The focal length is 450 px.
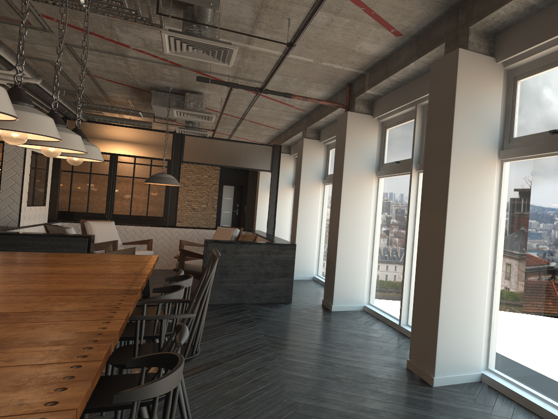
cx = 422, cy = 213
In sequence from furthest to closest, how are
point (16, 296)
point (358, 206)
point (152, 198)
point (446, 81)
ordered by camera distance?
point (152, 198) > point (358, 206) > point (446, 81) > point (16, 296)

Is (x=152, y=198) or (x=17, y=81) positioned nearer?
(x=17, y=81)

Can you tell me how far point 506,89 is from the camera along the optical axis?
12.7 ft

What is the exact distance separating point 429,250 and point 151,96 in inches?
244

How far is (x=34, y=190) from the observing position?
636 centimetres

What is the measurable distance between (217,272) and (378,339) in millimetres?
2554

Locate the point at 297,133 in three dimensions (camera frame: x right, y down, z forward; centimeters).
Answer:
(-258, -165, 934)

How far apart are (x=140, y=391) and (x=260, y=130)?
9881mm

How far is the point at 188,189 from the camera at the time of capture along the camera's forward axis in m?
13.7

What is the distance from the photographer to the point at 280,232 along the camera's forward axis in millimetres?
11112

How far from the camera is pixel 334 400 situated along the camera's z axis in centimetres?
314

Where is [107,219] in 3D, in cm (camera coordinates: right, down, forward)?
(-675, 11, 969)

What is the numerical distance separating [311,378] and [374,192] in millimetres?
3198

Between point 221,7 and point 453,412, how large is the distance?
13.1ft

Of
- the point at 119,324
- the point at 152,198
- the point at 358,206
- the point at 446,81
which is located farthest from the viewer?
the point at 152,198

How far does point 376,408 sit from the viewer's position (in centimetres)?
306

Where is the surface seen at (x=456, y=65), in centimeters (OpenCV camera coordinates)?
(26, -118, 360)

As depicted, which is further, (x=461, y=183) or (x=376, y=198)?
(x=376, y=198)

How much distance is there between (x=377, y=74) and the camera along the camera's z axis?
17.9 ft

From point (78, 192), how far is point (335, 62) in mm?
7472

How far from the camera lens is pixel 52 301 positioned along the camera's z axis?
2100 millimetres

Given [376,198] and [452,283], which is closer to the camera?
[452,283]

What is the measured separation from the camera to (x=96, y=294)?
233 cm
